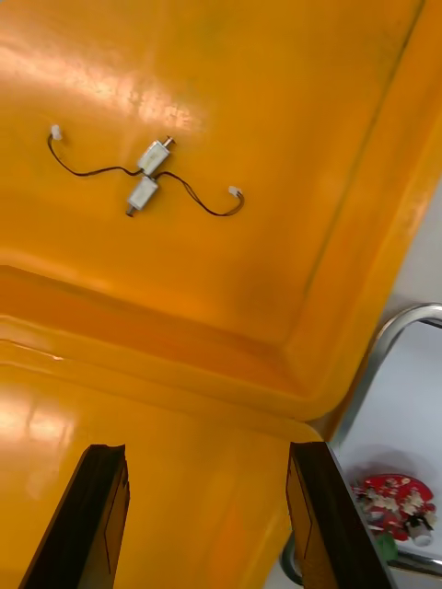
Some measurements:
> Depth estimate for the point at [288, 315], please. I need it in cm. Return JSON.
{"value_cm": 27.0}
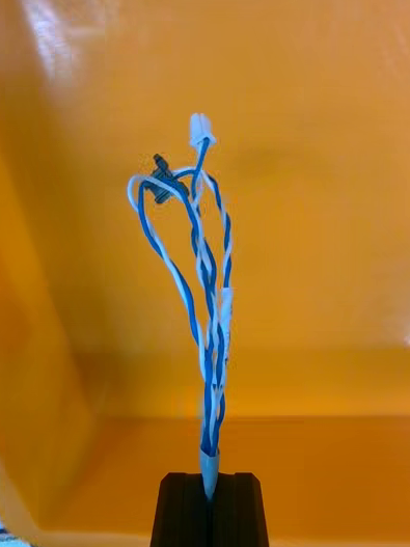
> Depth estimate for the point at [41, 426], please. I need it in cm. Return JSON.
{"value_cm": 19.3}
